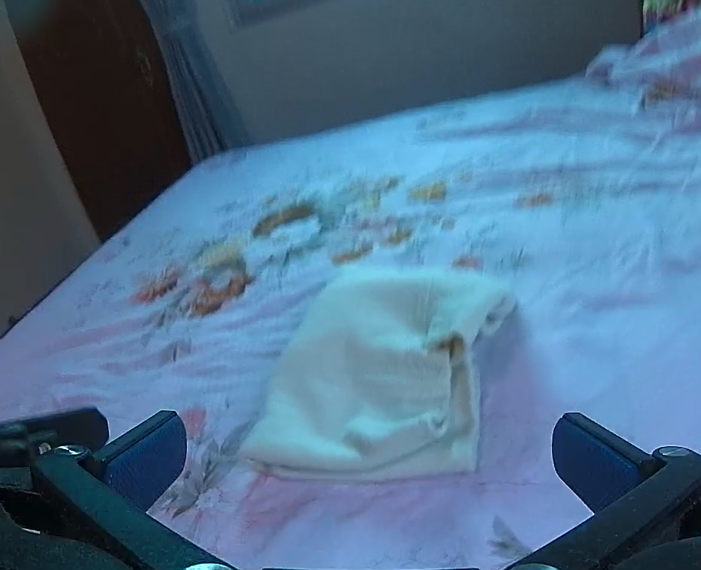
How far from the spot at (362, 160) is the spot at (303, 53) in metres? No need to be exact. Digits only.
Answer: 1.2
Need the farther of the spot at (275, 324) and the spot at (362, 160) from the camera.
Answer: spot at (362, 160)
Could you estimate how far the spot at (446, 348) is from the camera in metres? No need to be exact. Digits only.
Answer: 0.5
